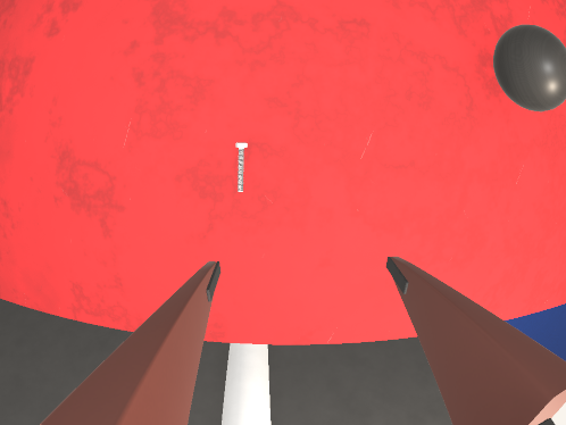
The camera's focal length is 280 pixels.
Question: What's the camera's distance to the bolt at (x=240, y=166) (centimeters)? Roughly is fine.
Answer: 18

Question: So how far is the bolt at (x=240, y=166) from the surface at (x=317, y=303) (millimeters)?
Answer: 126

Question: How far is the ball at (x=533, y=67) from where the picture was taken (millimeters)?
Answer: 115

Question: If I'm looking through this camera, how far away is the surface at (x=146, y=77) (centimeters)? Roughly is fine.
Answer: 16

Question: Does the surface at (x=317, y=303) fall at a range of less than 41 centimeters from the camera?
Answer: yep

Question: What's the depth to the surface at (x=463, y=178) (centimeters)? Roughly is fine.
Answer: 19

